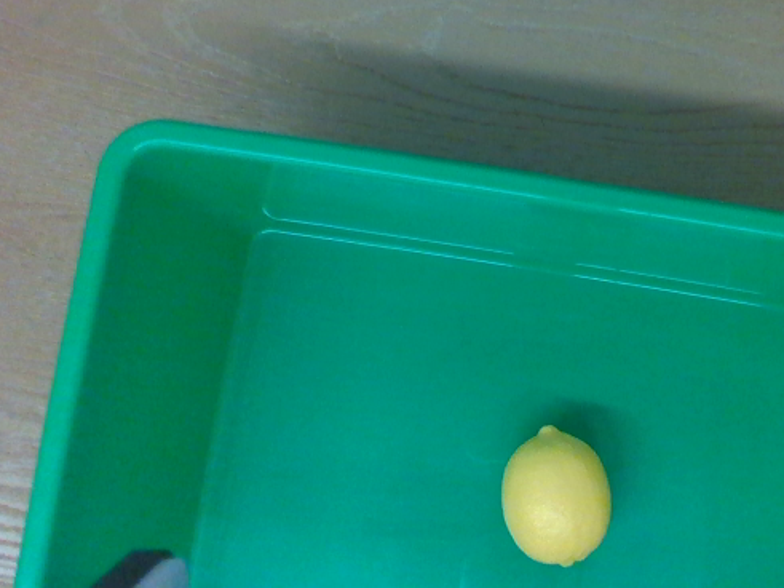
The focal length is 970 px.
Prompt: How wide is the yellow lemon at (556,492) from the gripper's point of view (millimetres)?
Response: 57 millimetres

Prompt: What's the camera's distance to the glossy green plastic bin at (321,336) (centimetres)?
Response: 51.8 centimetres

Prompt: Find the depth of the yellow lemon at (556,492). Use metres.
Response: 0.459 metres

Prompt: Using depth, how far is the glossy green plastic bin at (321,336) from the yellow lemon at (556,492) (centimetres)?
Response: 15.1 centimetres

